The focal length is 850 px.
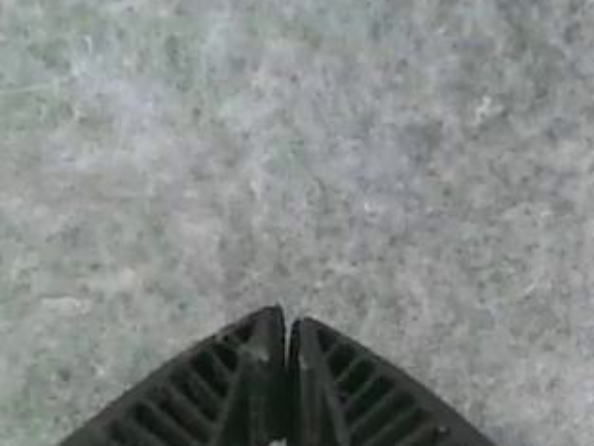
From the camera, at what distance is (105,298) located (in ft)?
0.411

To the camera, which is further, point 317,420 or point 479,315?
point 479,315

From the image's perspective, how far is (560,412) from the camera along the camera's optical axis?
0.139 m

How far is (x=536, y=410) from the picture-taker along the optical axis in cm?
13.8

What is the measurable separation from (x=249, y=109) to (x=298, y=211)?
0.017 m

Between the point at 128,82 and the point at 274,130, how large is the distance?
2.2cm

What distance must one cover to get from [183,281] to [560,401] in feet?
0.211

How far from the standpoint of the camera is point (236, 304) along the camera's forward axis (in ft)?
0.421

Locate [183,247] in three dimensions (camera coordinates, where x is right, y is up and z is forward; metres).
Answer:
(-0.017, -0.004, 0.127)

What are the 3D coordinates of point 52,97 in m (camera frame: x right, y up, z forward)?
(-0.034, 0.018, 0.122)

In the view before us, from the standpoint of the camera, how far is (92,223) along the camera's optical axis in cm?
12.4

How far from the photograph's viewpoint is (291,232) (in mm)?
129

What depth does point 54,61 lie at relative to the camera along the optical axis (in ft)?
0.399

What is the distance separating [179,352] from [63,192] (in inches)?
1.12

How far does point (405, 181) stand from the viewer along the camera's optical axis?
132 mm

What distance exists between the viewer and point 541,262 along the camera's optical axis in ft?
0.448

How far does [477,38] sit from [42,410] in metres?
0.085

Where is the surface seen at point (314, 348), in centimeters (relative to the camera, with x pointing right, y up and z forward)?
(0.2, -1.7, 11.7)

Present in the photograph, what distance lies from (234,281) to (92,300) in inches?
0.80
